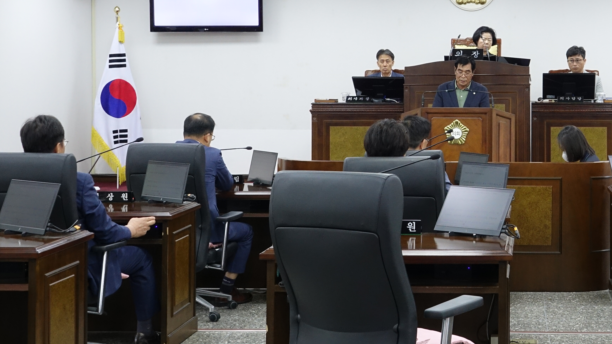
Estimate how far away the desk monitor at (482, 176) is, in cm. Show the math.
Opposite edges: (455, 177), (507, 181)
Real size ~ 29.5 cm
Size in pixels = sqrt((507 - 455)**2 + (181 - 177)**2) = 52 px
Focal length ~ 1150 px
Depth = focal length * real size / size in pixels = 1150 * 29.5 / 52 = 652.4 cm
